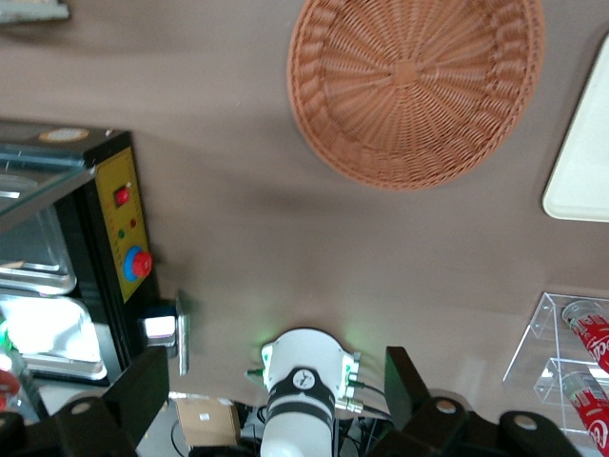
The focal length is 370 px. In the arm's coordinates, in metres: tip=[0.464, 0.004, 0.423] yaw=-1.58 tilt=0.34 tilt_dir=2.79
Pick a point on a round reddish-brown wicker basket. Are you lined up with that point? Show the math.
Round reddish-brown wicker basket: at (409, 89)
Spot straight below the gripper: (329, 140)
Error right in the image ≈ 0.103 m
Error up in the image ≈ 0.063 m
Image right, in the arm's axes = (cos(yaw), sin(yaw)) = (cos(-1.58), sin(-1.58)) = (-0.009, -1.000)
Image up, in the arm's axes = (-sin(yaw), cos(yaw)) = (1.000, -0.009)
Move = error right × image right + error up × image up = 0.103 × (-0.009, -1.000) + 0.063 × (1.000, -0.009) = (0.062, -0.104) m
New position = tip + move = (0.464, 0.004) + (0.062, -0.104) = (0.526, -0.100) m
Length of the move = √(0.062² + (-0.104)²) = 0.121 m
Lined up (within 0.02 m)? 0.121 ≥ 0.02, so no
